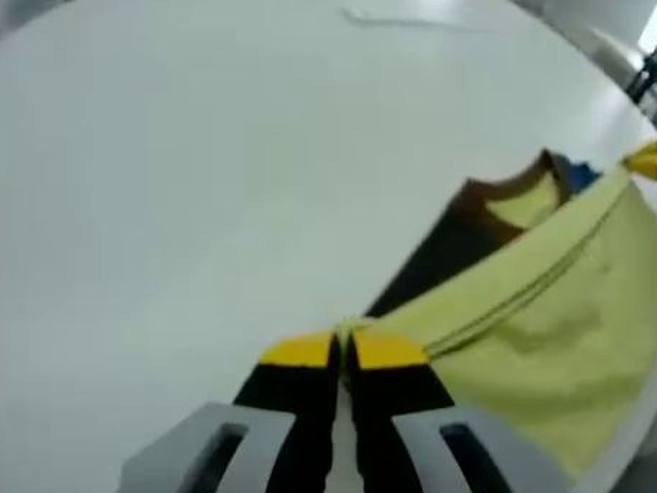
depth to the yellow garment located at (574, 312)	14.8 centimeters
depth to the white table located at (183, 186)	17.9 centimeters
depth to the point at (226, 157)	19.2 centimeters
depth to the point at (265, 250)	16.7 centimeters
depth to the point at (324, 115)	22.1 centimeters
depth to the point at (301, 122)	21.5 centimeters
